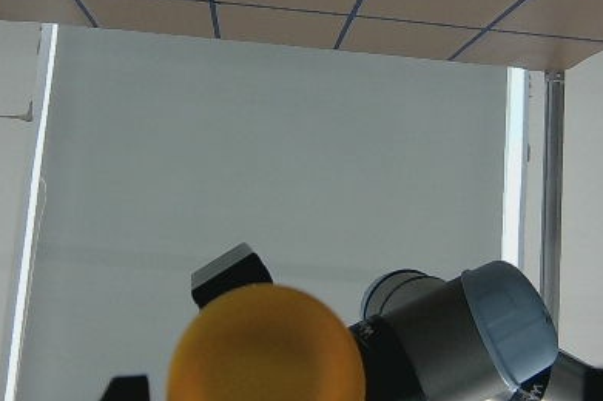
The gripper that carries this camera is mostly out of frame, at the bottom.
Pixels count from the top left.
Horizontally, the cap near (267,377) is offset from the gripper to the left.
